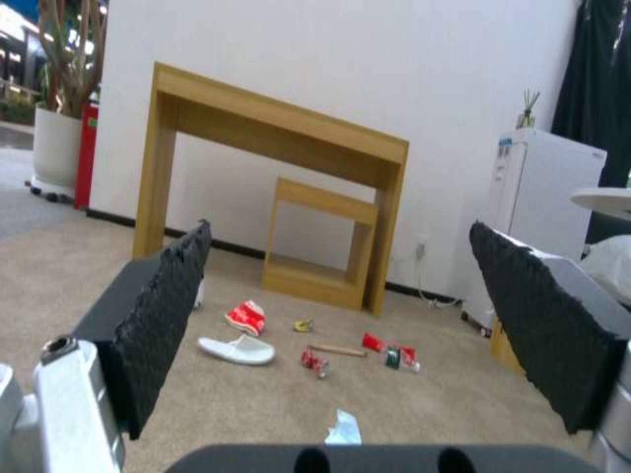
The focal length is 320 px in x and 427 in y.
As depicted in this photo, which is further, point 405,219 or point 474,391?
point 405,219

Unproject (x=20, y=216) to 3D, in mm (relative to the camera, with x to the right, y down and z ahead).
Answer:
(-1678, -87, 1768)

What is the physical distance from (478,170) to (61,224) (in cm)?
284.3

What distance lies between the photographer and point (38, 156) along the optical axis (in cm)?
217.9

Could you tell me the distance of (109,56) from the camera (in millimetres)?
2023

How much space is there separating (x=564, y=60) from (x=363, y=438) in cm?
280.1

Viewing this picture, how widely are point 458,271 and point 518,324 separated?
263.8 cm

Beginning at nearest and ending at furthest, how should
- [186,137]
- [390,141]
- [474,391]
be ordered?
[474,391] → [390,141] → [186,137]

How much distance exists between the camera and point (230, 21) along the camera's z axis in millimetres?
2093

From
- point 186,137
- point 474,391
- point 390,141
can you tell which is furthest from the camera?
point 186,137

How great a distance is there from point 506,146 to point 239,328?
1858mm

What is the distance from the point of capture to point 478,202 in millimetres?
2450

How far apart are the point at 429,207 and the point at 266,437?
1987 mm

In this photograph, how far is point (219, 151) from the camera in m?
2.203

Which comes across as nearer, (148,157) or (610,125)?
(148,157)

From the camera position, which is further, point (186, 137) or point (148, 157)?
point (186, 137)

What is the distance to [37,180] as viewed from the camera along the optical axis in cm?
220.5

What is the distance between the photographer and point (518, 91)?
2.393 m

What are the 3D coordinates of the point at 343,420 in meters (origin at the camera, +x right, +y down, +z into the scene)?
(0.076, 0.370, 0.840)

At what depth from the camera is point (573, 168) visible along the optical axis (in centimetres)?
186.5

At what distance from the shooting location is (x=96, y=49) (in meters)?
2.243

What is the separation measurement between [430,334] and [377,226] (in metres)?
0.551

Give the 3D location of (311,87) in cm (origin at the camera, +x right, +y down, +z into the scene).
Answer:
(-2.3, -78.7, 220.4)
